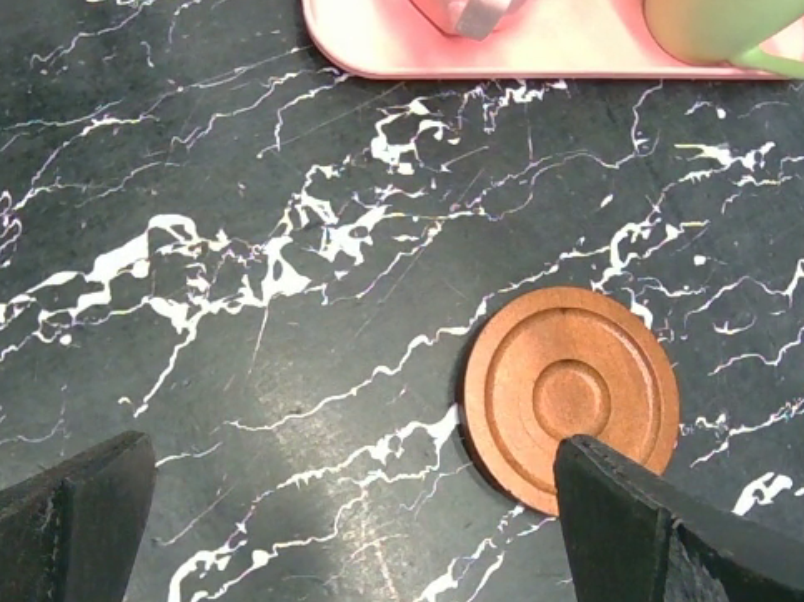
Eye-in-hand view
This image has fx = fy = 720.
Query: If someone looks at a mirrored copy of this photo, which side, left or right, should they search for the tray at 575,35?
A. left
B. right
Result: A
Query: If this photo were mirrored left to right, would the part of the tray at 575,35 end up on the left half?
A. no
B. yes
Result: B
